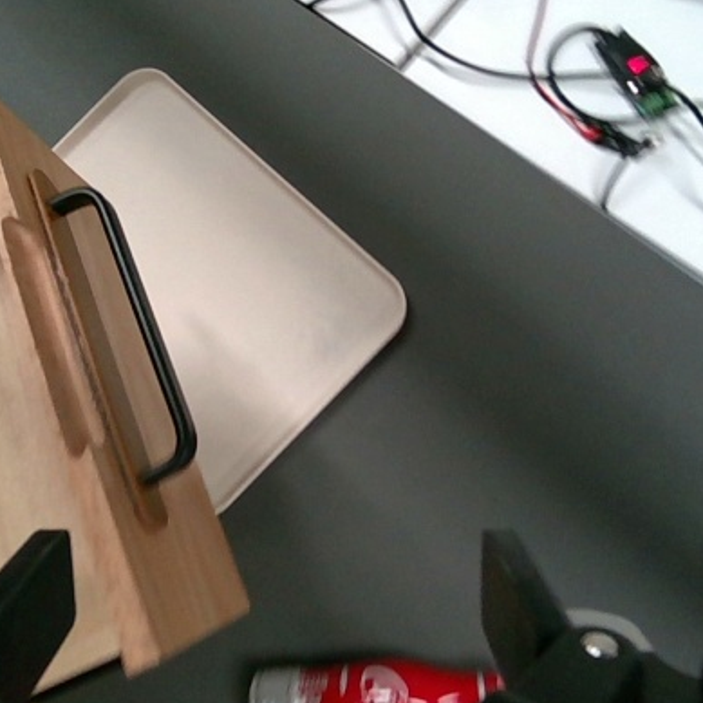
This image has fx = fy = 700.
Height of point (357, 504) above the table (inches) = 0
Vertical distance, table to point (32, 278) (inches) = 13
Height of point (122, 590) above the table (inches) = 13
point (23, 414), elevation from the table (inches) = 9
